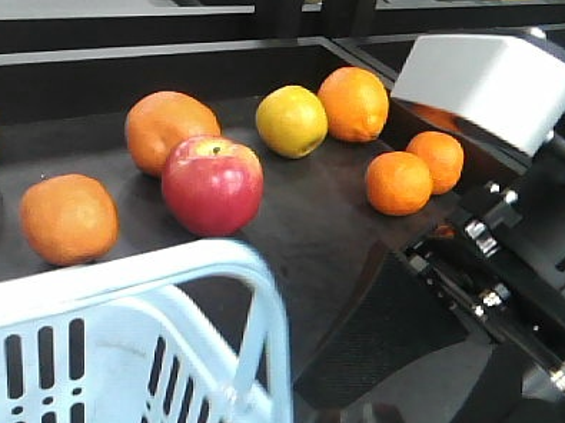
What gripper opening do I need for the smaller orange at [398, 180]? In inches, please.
2.8 inches
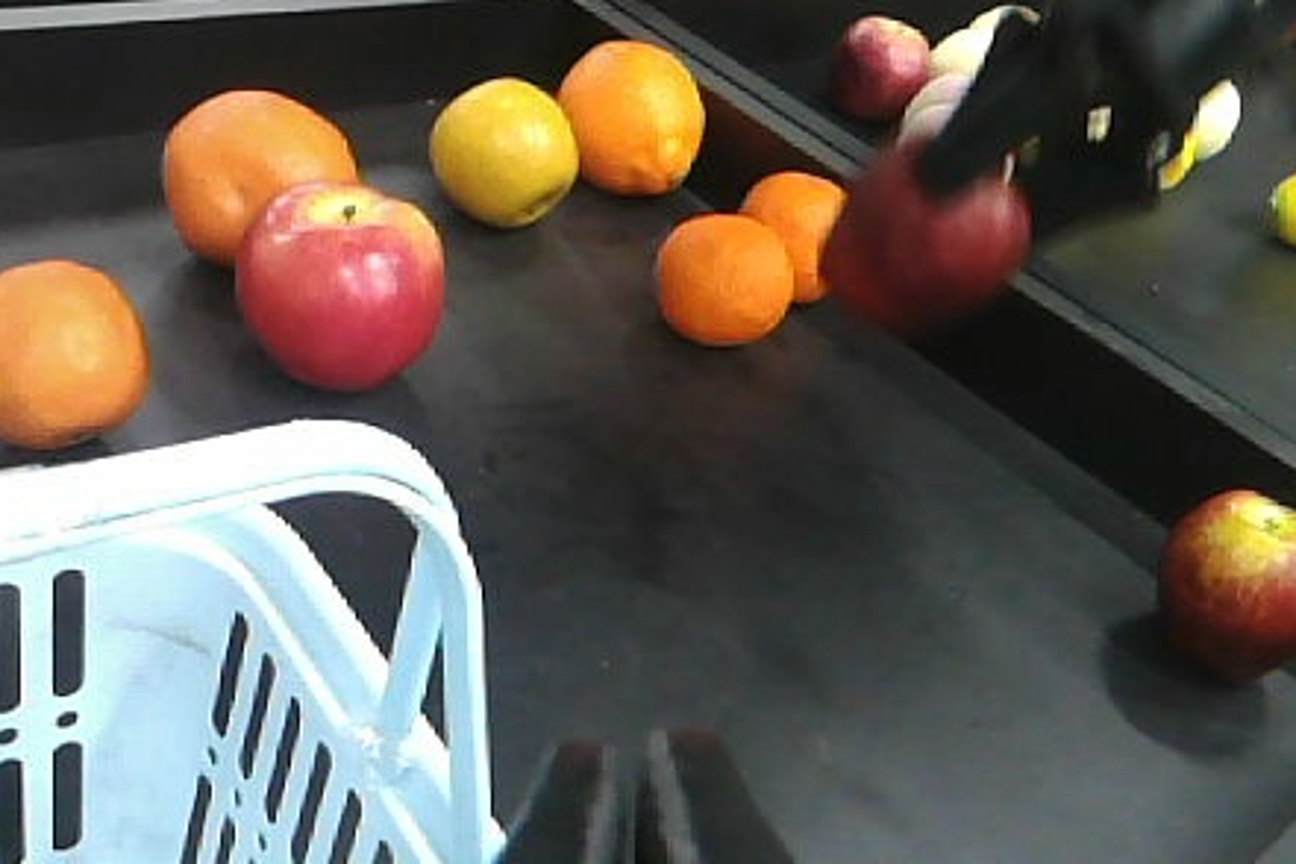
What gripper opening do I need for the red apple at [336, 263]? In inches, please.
3.6 inches
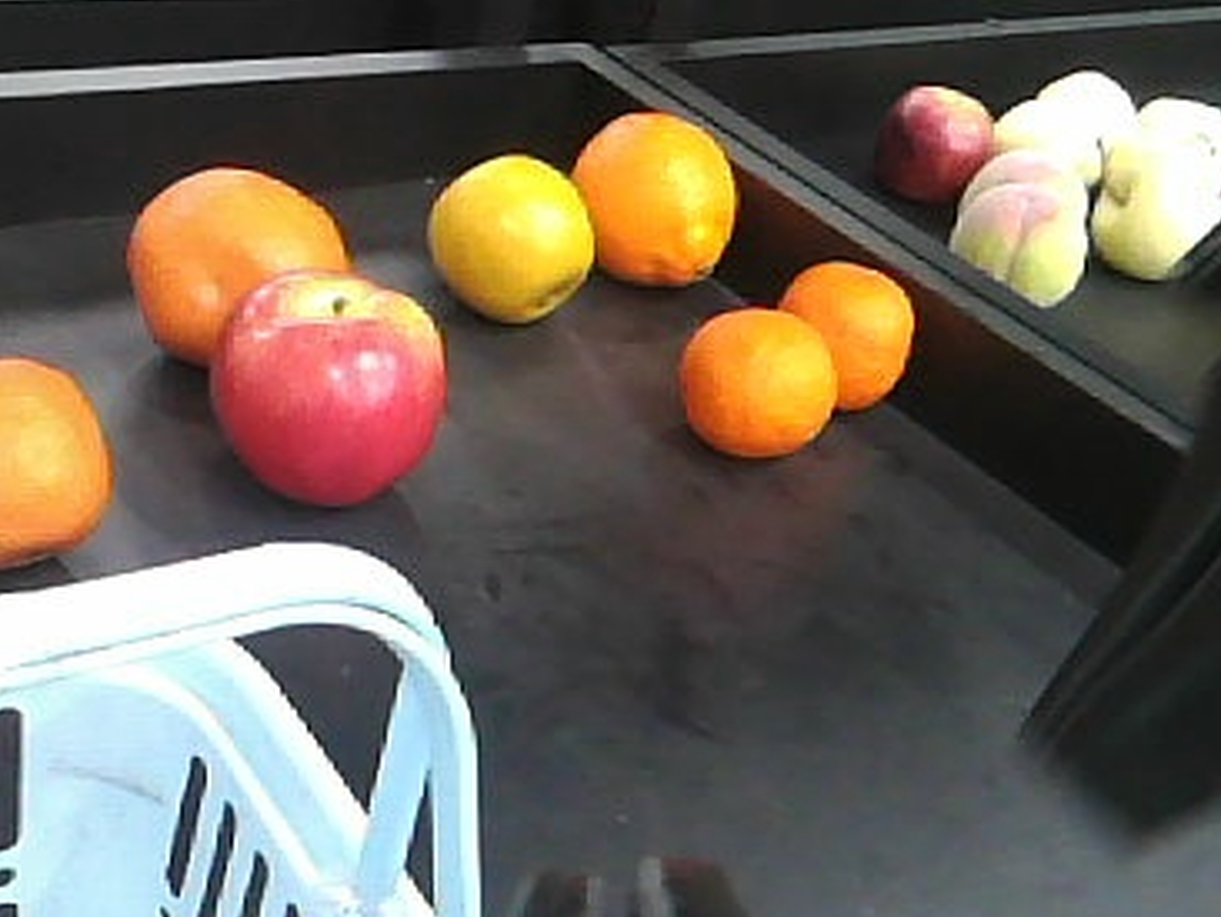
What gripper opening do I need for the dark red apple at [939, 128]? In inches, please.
3.1 inches
